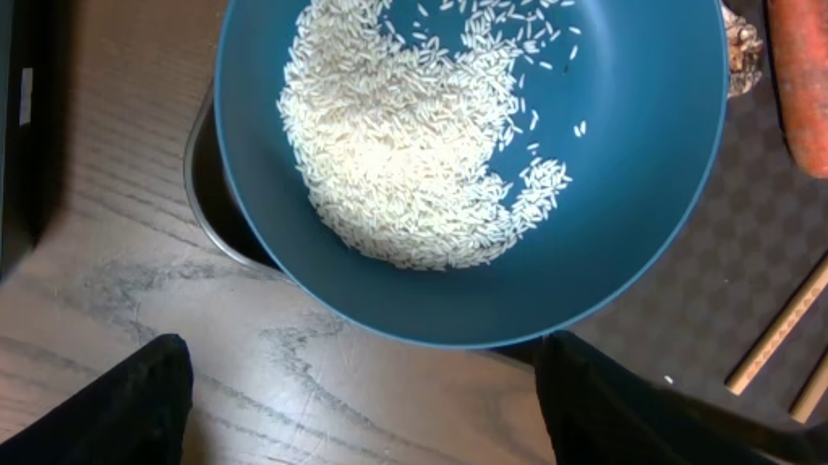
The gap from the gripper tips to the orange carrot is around 10.5 inches.
